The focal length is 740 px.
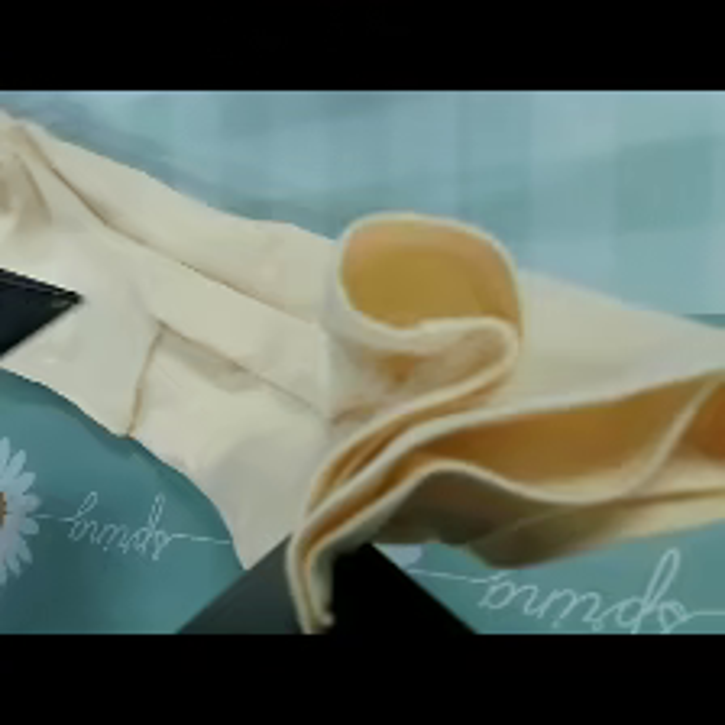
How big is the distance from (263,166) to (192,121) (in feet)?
0.209

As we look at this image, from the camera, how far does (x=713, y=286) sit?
327 mm

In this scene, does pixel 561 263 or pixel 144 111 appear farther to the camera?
pixel 144 111

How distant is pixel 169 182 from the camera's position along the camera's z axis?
1.575ft

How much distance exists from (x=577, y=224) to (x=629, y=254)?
0.028 meters

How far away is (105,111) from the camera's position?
50.5 cm

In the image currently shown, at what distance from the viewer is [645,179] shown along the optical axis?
0.340 m

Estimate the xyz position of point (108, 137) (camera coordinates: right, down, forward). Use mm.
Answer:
(-142, -183, 512)

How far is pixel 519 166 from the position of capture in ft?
1.210

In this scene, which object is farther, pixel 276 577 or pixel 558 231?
pixel 558 231

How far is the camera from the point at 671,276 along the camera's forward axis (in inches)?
13.23

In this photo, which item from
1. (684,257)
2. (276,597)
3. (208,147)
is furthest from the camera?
(208,147)

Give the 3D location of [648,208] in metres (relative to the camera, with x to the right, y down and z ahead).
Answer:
(0.152, -0.089, 0.339)

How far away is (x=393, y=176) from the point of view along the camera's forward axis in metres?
0.403

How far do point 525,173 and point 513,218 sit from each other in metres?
0.022

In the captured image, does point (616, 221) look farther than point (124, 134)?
No

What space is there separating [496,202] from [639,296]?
84mm

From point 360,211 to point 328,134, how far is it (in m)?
0.050

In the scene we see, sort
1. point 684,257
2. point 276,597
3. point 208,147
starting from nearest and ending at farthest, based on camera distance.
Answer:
point 276,597 < point 684,257 < point 208,147

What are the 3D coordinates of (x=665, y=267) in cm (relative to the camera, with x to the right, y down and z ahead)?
(15.9, -6.2, 33.7)

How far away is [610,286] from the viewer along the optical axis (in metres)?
0.350

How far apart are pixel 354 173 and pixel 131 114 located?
177mm

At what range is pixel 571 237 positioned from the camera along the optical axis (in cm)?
35.8
